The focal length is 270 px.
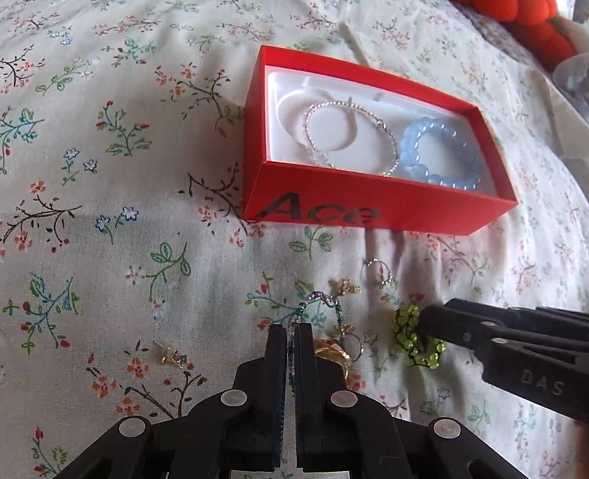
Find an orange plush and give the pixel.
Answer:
[515,0]

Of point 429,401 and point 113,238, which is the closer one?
point 113,238

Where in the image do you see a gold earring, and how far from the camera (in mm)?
(171, 351), 140 mm

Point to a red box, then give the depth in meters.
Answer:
(382, 211), 0.186 meters

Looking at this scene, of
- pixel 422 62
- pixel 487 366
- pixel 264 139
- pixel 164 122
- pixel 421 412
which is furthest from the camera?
pixel 422 62

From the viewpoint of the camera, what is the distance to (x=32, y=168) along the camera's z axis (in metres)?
0.141

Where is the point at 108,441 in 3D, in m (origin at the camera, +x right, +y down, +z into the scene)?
(-0.044, 0.048, 0.056)

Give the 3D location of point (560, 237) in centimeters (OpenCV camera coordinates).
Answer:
(32.3, -0.4, 29.2)

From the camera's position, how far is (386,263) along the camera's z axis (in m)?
0.205

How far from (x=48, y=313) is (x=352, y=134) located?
19.8cm

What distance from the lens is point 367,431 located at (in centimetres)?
6.4

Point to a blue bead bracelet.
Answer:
[439,154]

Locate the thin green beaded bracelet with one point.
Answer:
[316,300]

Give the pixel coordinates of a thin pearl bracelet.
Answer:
(351, 141)

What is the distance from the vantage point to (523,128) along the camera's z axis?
1.308 ft

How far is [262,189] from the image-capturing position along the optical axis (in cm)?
15.6

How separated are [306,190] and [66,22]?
28.6 centimetres

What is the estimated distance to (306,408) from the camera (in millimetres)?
74

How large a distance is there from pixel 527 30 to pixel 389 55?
0.625 metres

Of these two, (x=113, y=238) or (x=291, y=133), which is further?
(x=291, y=133)

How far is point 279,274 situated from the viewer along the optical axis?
0.176 meters

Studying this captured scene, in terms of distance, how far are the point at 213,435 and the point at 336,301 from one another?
126 mm

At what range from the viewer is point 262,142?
0.140 m
